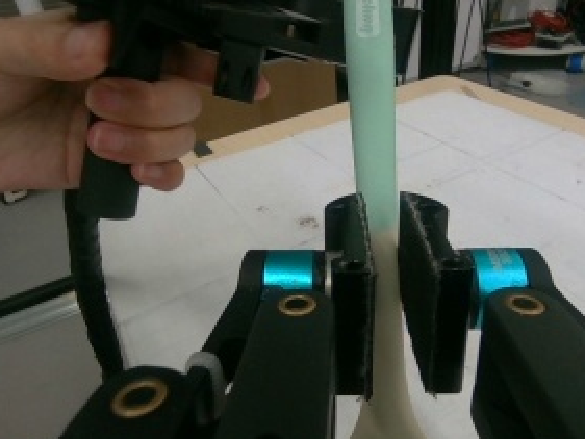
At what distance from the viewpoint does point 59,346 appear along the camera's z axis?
4.022 feet

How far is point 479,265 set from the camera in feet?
0.242

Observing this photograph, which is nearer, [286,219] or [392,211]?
[392,211]

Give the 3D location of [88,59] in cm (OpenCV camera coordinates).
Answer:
(-7.5, -6.0, 17.4)

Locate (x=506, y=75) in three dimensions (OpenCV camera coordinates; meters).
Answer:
(1.251, -0.839, 2.519)

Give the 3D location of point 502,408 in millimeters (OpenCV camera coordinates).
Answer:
(31, 28, 64)

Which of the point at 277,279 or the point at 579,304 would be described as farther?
the point at 579,304

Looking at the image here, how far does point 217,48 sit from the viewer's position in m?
0.199

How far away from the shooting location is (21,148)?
0.750 feet

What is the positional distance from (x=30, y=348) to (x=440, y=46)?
1.447 m

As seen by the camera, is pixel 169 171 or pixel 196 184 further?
pixel 196 184

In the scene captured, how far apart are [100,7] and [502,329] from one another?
173 mm

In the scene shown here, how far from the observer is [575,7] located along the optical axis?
2.709m

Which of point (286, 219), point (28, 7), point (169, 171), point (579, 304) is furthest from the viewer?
point (28, 7)

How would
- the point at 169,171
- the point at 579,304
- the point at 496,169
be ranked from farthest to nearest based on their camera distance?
the point at 496,169 > the point at 579,304 > the point at 169,171

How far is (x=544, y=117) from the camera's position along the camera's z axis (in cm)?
57.3

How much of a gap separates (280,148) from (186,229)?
0.174 metres

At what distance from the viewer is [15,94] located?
20.6cm

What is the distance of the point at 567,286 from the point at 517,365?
0.963ft

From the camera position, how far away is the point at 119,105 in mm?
198

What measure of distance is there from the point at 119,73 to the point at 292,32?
79 millimetres

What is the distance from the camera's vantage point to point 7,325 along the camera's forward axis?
1.284m

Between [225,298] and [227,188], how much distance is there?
0.546ft
